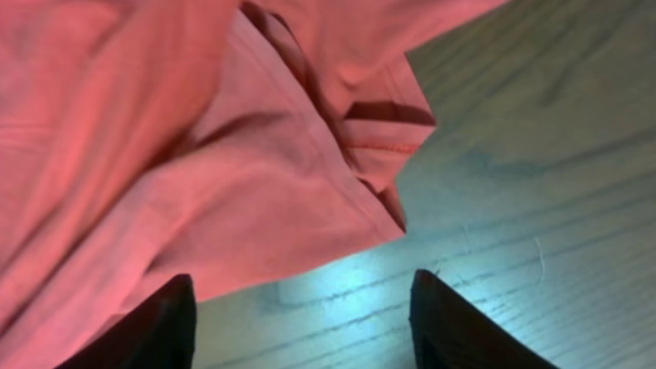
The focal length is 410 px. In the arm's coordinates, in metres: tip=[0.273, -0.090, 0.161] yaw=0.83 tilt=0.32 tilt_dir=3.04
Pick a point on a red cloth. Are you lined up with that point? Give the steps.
Red cloth: pixel (151, 138)
Going straight down, the gripper lands at: (352, 167)
Error right in the image ≈ -0.136 m
Error up in the image ≈ 0.014 m
Image right, in the arm's axes = (cos(yaw), sin(yaw)) = (cos(0.83), sin(0.83)) = (0.675, 0.738)
Image up, in the arm's axes = (-sin(yaw), cos(yaw)) = (-0.738, 0.675)
Move = error right × image right + error up × image up = -0.136 × (0.675, 0.738) + 0.014 × (-0.738, 0.675) = (-0.102, -0.091) m
Goal = tip + move = (0.273, -0.090) + (-0.102, -0.091) = (0.171, -0.181) m
Distance to move = √((-0.102)² + (-0.091)²) = 0.137 m
Lined up (within 0.02 m)? 0.137 ≥ 0.02, so no
